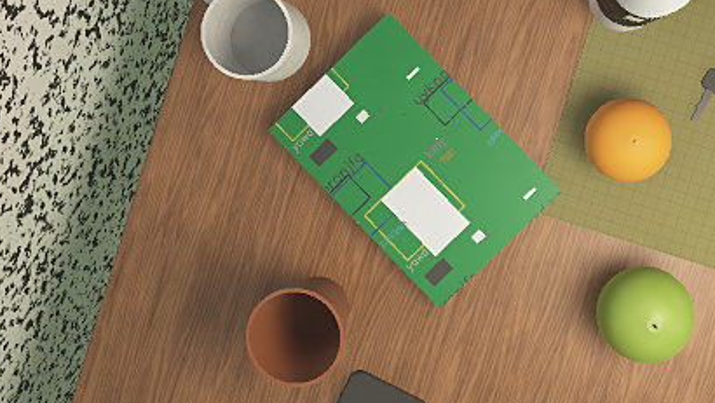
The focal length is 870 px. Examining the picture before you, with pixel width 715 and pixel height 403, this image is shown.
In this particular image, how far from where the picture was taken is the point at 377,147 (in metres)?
0.741

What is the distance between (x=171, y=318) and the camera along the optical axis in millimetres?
803

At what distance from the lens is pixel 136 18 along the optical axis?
0.893m

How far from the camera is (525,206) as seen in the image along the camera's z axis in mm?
730

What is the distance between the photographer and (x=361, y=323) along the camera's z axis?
2.562 feet

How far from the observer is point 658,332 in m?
0.676

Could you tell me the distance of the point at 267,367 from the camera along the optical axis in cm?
69.6

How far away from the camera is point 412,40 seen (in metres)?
0.727

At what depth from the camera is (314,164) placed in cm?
75.0
